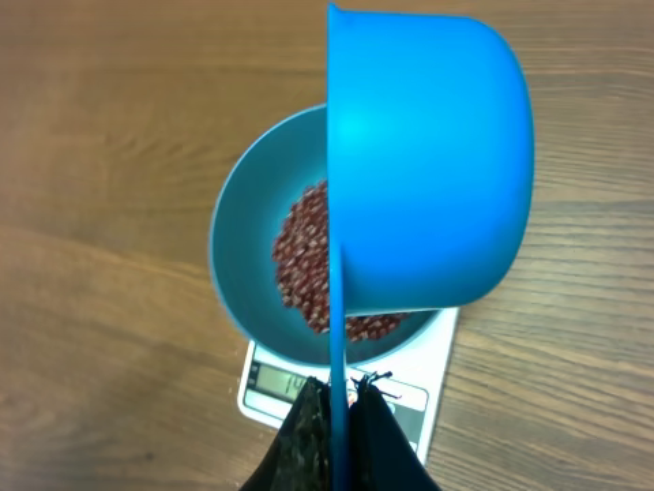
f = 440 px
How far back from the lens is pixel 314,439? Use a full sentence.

The estimated depth of pixel 314,439 from the camera is 6.6 cm.

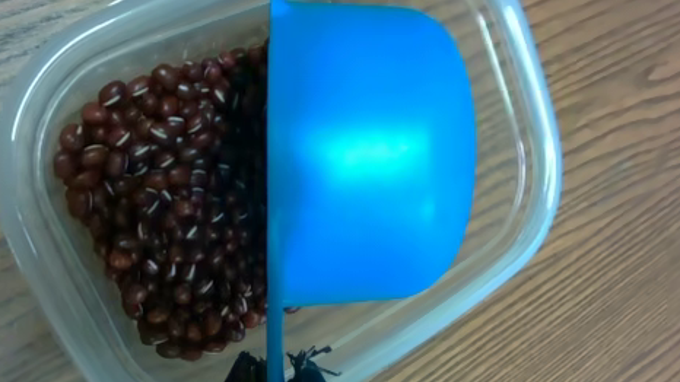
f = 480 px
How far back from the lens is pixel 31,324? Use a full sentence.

The estimated depth of pixel 31,324 from the camera is 15.5 cm.

